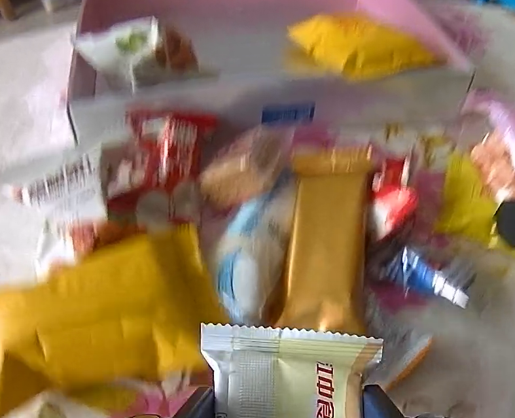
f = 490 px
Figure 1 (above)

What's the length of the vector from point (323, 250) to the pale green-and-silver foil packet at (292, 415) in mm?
99 mm
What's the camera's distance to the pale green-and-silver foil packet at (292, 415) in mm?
124 mm
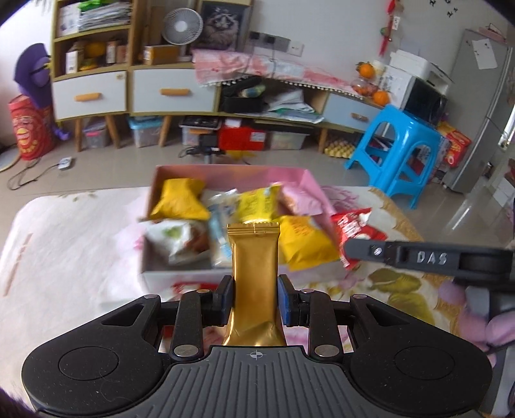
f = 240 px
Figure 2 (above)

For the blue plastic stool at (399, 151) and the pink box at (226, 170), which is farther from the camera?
The blue plastic stool
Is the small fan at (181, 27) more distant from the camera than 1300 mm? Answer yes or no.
No
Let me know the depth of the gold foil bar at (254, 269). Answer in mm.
142 mm
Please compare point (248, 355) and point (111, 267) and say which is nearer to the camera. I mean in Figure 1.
Point (248, 355)
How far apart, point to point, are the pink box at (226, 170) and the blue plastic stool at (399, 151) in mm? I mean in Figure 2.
911 mm
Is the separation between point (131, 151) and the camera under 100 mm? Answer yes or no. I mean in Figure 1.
No
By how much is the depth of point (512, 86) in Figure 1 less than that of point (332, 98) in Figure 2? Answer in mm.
668 mm
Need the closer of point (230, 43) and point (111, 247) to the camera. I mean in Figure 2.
Point (111, 247)
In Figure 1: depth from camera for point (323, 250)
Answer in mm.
214 mm
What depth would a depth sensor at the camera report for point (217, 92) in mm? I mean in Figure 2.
899 mm
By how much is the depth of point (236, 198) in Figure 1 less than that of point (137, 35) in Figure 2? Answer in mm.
412 mm
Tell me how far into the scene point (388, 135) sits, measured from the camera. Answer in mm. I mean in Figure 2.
1271 mm
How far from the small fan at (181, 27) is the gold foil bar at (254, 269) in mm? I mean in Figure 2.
1081 mm
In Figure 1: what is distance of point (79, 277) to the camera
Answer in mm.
184 mm
